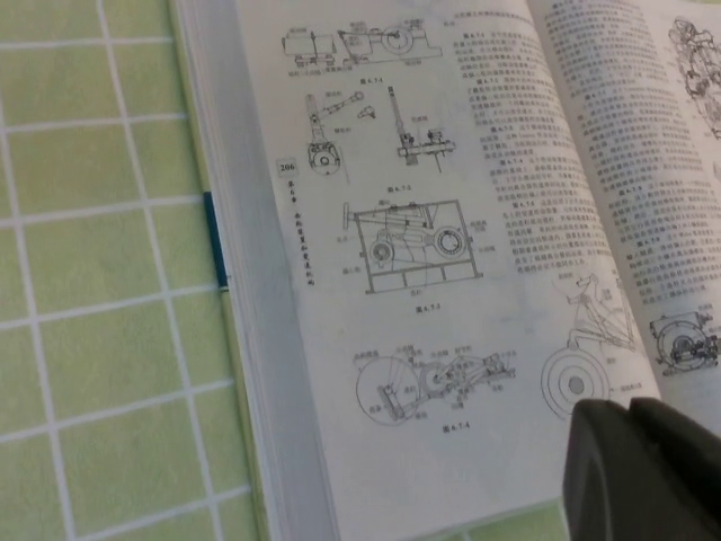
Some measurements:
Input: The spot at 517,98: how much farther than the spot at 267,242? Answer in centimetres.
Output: around 7.0 cm
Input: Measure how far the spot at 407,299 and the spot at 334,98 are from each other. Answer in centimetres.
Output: around 9.9 cm
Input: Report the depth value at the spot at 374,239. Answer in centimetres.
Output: around 29.2 cm
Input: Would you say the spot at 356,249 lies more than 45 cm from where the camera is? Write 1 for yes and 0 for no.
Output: 0
